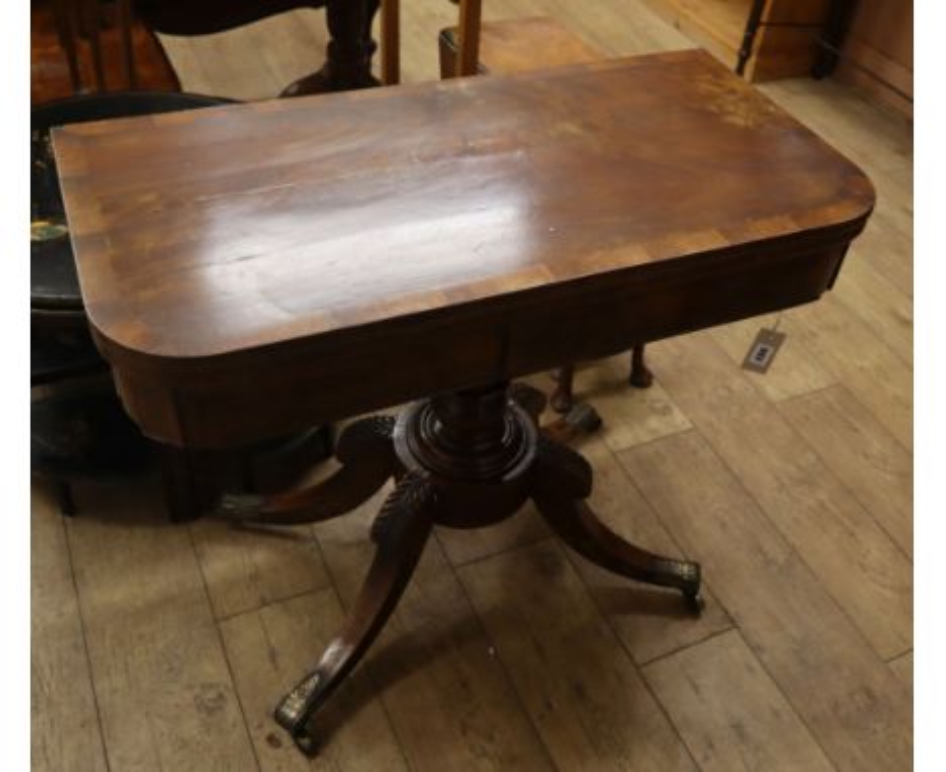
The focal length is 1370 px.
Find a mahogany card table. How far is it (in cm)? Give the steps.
Location: (437, 281)
Edges: (98, 342), (868, 197)
Span in pixels = sqrt((868 - 98)^2 + (342 - 197)^2) = 784 px
Actual span: about 87.0 cm
Distance from the camera = focal length * actual span / span in pixels = 1370 * 87.0 / 784 = 152.0 cm
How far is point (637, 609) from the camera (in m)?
1.99
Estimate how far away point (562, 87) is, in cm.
170.4
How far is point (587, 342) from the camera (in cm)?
152.8
